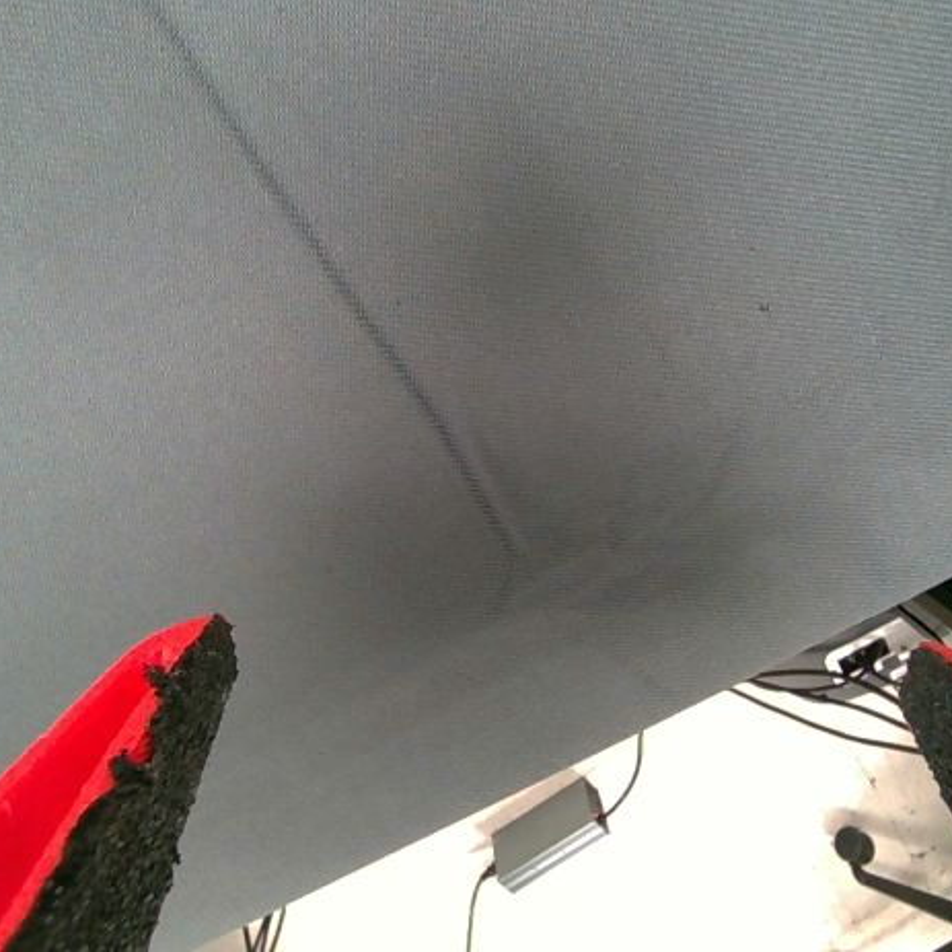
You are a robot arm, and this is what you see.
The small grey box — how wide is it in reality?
The small grey box has a width of 0.09 m.

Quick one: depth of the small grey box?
The small grey box sits 1.36 m from the camera.

